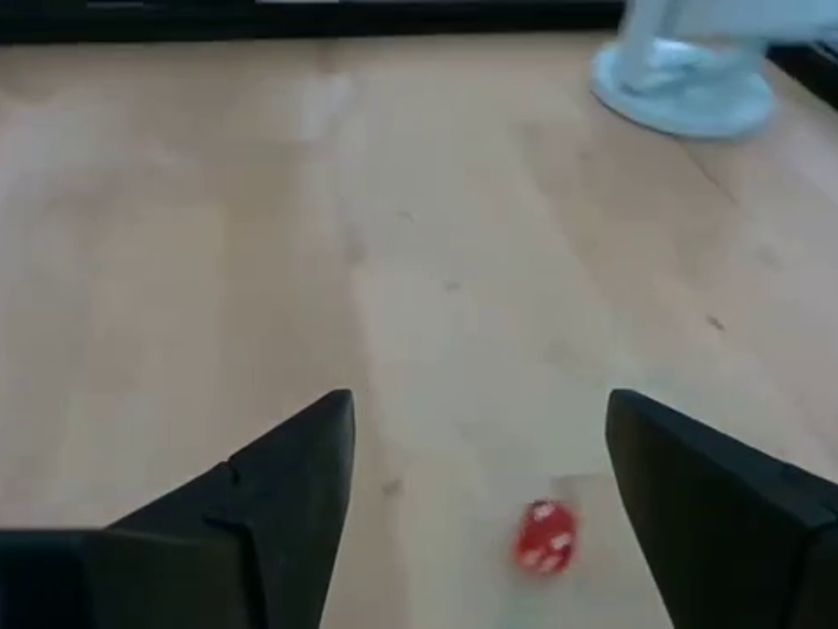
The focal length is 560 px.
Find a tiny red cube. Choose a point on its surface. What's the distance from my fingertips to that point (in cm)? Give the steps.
Where the fingertips would meet: at (480, 412), depth ≈ 10.9 cm
Tiny red cube: at (545, 537), depth ≈ 15.0 cm
Forward = object depth - fingertip depth = 15.0 - 10.9 = 4.1 cm
Right of the fingertips ≈ 2.2 cm
Down from the fingertips ≈ 4.1 cm
Total distance = √(forward² + right² + down²) = √(4.1² + 2.2² + 4.1²) = 6.2 cm
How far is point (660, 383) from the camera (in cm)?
19.4
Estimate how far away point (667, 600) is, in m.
0.084
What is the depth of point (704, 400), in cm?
19.1
